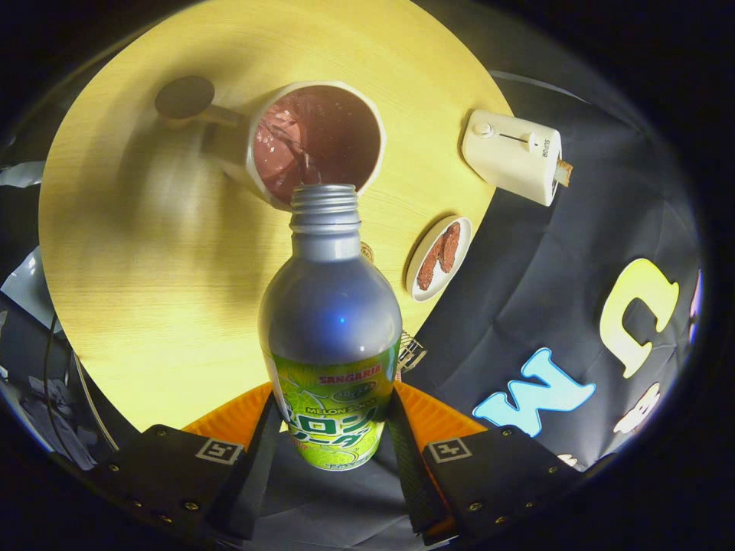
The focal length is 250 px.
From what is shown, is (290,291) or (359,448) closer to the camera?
(290,291)

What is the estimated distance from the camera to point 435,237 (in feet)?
1.346

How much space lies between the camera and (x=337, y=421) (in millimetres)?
96

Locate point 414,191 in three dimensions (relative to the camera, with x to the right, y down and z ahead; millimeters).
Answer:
(74, -144, 355)

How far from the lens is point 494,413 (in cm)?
60.2

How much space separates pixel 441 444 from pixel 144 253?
25.4 cm

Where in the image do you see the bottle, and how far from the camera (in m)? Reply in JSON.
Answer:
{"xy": [330, 321], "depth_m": 0.082}

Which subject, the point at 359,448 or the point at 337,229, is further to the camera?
the point at 359,448

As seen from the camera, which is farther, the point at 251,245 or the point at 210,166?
the point at 251,245

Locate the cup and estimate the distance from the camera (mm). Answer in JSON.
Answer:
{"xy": [314, 141], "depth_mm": 166}

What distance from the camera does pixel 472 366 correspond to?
2.218 feet

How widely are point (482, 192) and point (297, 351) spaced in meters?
0.589

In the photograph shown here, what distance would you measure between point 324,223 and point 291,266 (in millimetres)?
23

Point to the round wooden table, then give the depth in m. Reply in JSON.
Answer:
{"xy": [145, 267], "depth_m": 0.158}

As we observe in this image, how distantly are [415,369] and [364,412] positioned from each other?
76.8 cm

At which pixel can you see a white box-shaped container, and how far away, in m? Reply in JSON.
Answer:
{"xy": [516, 155], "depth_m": 0.307}

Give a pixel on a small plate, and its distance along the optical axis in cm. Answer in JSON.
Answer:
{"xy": [439, 259], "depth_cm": 50.9}

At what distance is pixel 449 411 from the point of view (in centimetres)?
9.9

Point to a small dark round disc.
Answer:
(184,96)

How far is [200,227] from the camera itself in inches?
7.13

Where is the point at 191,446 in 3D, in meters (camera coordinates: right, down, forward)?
(-0.059, 0.070, 0.050)

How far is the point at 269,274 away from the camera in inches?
9.96

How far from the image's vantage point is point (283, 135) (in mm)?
173
